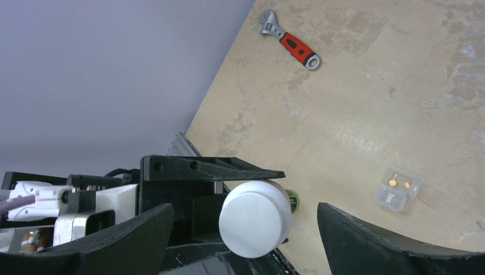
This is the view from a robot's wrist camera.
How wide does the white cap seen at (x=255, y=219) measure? Approximately 47 millimeters.
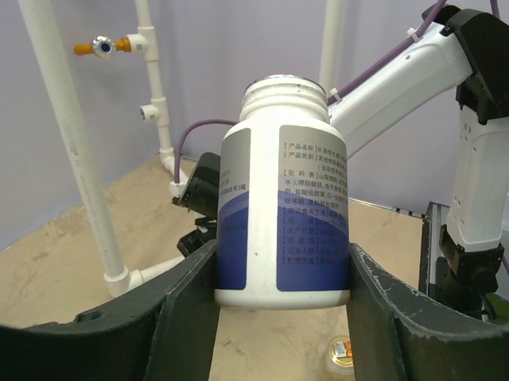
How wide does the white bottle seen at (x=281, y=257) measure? Approximately 46 millimeters.
